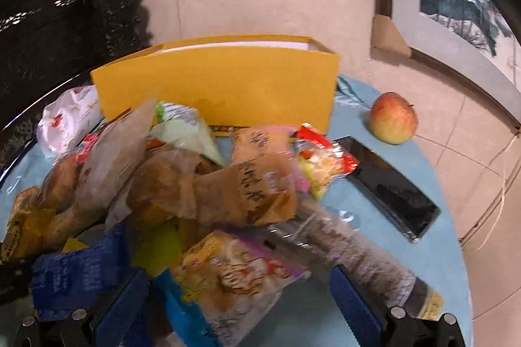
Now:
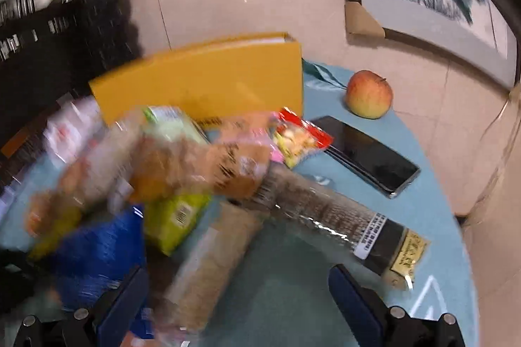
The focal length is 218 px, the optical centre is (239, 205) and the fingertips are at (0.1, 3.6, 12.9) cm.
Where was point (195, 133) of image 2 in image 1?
[210, 142]
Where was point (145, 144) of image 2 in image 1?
[152, 149]
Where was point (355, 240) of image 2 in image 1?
[388, 298]
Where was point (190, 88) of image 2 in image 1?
[207, 87]
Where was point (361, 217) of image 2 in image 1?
[394, 273]
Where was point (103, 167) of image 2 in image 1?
[100, 170]
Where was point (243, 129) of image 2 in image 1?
[265, 145]
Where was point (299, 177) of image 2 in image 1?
[326, 211]
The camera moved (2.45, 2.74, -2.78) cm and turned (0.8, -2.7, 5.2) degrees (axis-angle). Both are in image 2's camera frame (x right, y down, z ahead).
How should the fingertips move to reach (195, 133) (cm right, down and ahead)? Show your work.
In image 1: (210, 142)
Lens distortion: too large to triangulate
Depth ≈ 23.1 cm
Right of the camera ≈ -5.0 cm
Down from the camera ≈ -8.1 cm
Offset = (right, down, depth) - fingertips = (-5.0, -8.1, 23.1) - (0.1, 3.6, 12.9) = (-5.1, -11.7, 10.2) cm
Is that point where the fingertips would close? no
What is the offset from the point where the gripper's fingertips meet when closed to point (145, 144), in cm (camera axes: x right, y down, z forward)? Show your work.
In image 1: (152, 149)
Lens distortion: too large to triangulate
Depth ≈ 17.8 cm
Right of the camera ≈ -8.6 cm
Down from the camera ≈ -5.6 cm
Offset = (right, down, depth) - fingertips = (-8.6, -5.6, 17.8) - (0.1, 3.6, 12.9) = (-8.7, -9.2, 4.9) cm
Is that point where the fingertips would close? no
